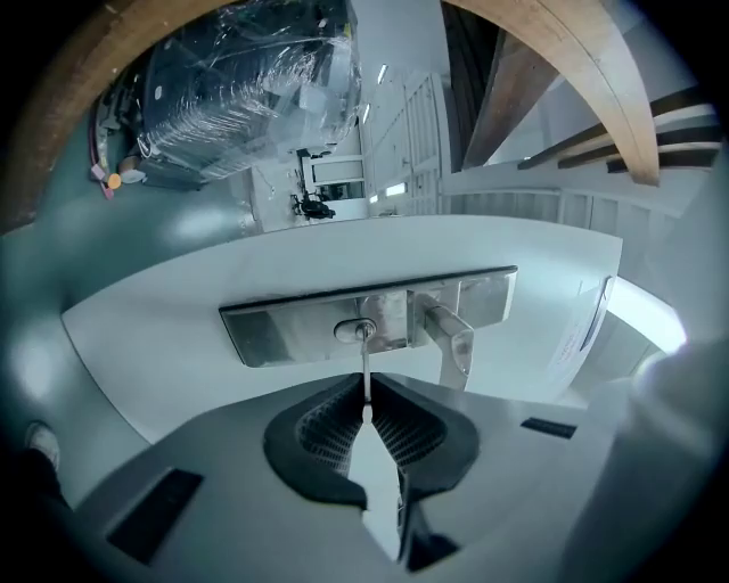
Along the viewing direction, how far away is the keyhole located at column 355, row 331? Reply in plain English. 15.7 cm.
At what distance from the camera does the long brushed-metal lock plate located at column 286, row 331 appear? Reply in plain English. It's about 14.8 cm away.
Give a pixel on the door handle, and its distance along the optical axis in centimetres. column 450, row 336, 13.0 cm
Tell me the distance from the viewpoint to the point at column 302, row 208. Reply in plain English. About 349.2 cm.
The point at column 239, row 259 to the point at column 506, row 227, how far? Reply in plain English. ~27.2 cm
